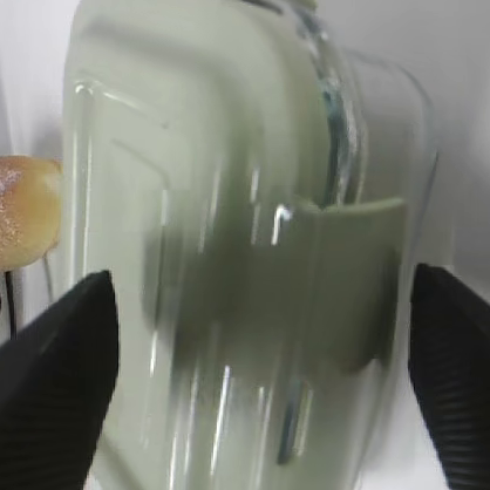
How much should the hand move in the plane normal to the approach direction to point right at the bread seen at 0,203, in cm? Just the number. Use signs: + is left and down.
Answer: (13.2, 5.8)
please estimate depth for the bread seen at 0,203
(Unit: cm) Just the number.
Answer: 29.9
